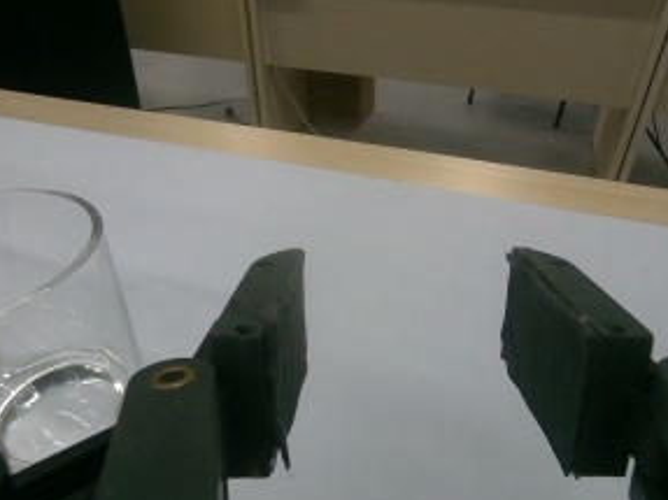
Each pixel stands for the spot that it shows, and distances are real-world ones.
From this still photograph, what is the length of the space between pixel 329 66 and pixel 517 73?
588 mm

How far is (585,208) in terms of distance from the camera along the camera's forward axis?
1.175 feet

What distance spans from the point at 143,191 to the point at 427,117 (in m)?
1.997

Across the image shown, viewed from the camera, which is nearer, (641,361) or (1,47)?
(641,361)

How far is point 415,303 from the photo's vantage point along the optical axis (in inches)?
9.93

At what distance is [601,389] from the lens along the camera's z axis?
70 millimetres

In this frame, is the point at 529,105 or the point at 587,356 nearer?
the point at 587,356

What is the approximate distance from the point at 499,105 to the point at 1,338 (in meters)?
2.425

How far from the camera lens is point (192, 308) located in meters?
0.254

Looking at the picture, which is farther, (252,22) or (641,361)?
(252,22)

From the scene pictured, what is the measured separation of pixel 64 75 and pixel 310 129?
3.089 ft

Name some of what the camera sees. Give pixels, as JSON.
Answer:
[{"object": "glass", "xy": [8, 312]}]

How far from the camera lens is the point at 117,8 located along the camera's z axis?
1368 mm

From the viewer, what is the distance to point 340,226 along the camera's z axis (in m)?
0.309

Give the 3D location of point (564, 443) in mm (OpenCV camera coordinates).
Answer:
(36, 30, 76)

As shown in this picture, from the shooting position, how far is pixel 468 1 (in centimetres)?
136.7

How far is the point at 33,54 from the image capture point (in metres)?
1.348

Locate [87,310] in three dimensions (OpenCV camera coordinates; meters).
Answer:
(-0.072, 0.018, 0.152)
